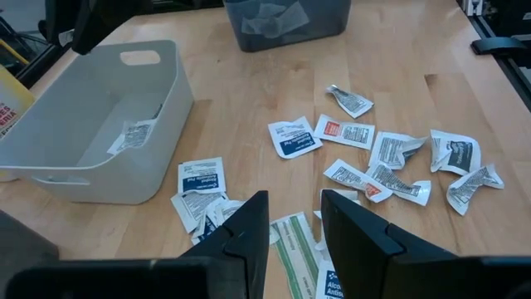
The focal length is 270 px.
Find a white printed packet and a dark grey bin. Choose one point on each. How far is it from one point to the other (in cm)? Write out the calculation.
White printed packet: at (295, 142), depth ~ 30.6 cm
Dark grey bin: at (274, 23), depth ~ 40.2 cm
Gap across the image ~ 18.3 cm
Depth gap = 40.2 - 30.6 = 9.6 cm
Total distance = sqrt(gap across the image**2 + depth gap**2) = sqrt(18.3**2 + 9.6**2) = 20.7 cm
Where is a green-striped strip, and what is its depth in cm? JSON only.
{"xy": [280, 246], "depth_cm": 23.7}
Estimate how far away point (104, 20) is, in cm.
23.3
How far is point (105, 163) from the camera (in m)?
0.224
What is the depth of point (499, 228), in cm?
22.1
